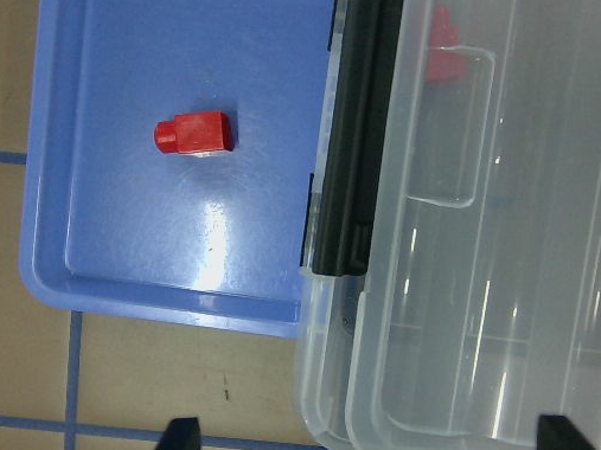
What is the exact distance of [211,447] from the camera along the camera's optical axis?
1.642 feet

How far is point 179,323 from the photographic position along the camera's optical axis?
0.489 m

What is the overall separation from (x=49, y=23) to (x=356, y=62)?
289 millimetres

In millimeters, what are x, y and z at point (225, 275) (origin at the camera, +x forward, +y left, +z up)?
(483, 65, -44)

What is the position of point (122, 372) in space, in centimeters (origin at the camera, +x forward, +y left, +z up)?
(49.8, 15.8, -13.1)

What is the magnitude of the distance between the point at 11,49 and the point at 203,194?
202mm

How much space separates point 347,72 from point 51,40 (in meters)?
0.282

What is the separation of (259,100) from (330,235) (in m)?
0.209

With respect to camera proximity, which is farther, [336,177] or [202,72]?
[202,72]

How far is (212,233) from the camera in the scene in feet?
1.574

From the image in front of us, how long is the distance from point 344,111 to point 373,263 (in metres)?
0.084

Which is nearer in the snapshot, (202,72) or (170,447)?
(170,447)

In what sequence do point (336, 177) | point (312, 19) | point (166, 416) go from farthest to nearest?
point (166, 416)
point (312, 19)
point (336, 177)

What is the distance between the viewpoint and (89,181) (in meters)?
0.481

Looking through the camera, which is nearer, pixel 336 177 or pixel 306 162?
pixel 336 177

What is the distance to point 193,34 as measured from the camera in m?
0.464

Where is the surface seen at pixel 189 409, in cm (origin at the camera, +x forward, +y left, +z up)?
(49.8, 9.9, -16.5)

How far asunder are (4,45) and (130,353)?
0.285 metres

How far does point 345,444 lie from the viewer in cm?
31.5

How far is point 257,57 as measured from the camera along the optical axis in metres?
0.463

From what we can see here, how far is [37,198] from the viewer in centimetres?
46.0

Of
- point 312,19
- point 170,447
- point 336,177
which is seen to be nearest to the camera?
point 170,447

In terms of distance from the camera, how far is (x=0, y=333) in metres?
0.502
